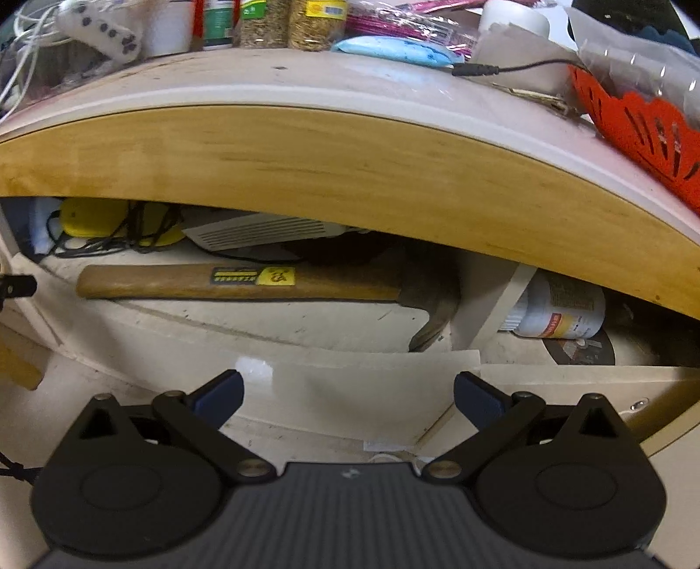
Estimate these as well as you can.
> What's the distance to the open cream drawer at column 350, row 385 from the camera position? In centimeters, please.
22.1 centimeters
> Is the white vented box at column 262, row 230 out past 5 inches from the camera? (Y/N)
Y
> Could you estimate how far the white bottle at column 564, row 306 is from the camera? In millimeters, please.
211 millimeters
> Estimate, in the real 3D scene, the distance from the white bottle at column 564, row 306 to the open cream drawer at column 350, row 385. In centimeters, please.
17.3 centimeters
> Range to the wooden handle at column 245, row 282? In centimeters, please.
22.5 centimeters
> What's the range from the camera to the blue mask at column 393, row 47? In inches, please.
8.7 inches
